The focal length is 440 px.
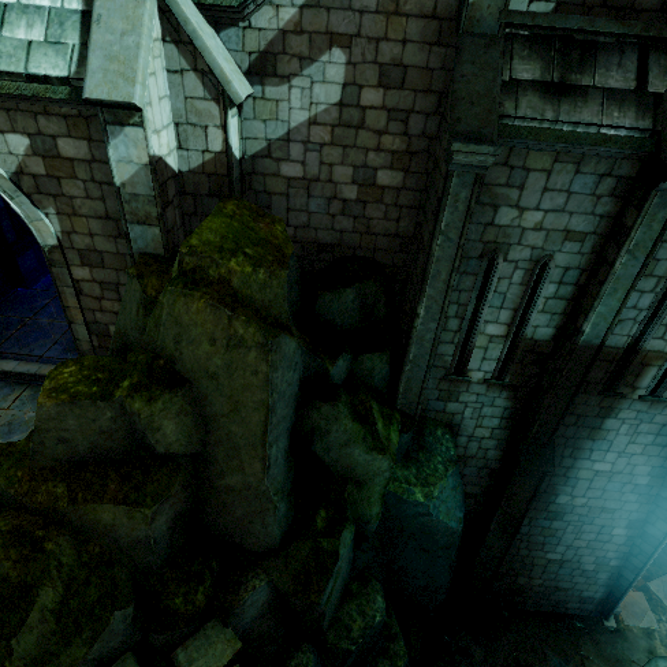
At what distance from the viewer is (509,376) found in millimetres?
9664

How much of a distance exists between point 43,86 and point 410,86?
18.7 feet

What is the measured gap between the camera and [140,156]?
6.78 metres

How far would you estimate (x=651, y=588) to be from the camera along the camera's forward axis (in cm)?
1491

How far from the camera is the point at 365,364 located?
28.6 feet

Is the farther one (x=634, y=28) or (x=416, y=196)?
(x=416, y=196)

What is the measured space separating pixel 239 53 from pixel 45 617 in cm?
850

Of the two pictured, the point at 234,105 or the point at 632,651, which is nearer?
the point at 234,105

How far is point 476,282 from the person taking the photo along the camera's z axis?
8.39 m

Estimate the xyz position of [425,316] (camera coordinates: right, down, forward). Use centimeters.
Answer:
(174, -32, 828)

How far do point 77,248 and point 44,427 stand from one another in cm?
392

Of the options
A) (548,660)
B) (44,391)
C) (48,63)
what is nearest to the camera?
(44,391)

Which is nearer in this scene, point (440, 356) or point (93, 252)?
point (93, 252)

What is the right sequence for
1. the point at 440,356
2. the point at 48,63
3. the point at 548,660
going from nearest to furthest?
the point at 48,63
the point at 440,356
the point at 548,660

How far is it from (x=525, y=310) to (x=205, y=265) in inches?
249

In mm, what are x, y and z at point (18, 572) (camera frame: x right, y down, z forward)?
(-3713, 2810, 5125)

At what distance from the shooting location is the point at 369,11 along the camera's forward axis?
22.7 ft

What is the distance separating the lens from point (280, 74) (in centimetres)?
751

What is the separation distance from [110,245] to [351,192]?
4.65m

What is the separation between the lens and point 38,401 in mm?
5546

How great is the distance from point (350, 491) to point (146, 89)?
7087mm

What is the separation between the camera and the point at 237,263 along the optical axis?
6412 millimetres

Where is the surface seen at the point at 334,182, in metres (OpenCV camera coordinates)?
(0.01, -2.92, 8.49)
